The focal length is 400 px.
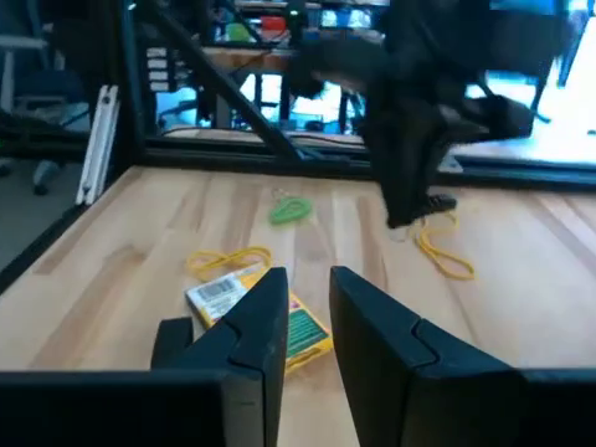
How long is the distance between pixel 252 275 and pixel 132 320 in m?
0.100

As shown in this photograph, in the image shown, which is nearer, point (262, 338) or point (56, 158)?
point (262, 338)

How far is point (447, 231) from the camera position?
443mm

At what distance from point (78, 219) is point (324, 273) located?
10.53 inches

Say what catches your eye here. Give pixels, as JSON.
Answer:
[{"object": "yellow band", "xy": [229, 260]}]

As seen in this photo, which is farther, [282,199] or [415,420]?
[282,199]

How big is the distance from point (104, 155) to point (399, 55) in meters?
0.373

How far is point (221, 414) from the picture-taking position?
0.034 meters

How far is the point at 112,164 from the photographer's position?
53.4cm

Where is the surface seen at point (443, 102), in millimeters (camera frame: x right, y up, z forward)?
(90, 75, 255)

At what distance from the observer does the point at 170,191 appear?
48.6 cm

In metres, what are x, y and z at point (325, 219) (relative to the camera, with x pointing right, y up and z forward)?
(0.030, 0.005, 0.451)

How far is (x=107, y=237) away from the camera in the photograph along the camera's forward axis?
393 mm

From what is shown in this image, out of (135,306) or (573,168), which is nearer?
(135,306)

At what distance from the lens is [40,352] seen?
0.269 meters

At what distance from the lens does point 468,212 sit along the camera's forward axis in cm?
48.2

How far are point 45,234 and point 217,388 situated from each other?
1.420 ft

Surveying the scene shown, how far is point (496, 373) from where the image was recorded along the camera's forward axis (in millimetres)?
44
